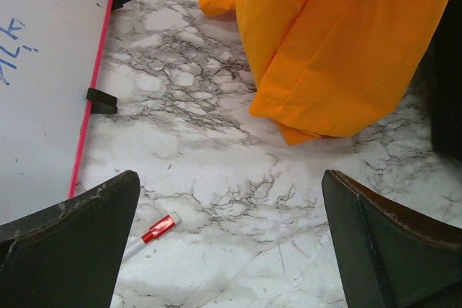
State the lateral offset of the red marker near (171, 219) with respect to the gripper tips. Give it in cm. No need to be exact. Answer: 7 cm left or so.
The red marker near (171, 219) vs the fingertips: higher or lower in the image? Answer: In the image, the red marker near (171, 219) appears lower than the fingertips.
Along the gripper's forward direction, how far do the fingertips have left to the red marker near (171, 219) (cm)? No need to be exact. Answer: 6 cm from the fingertips.
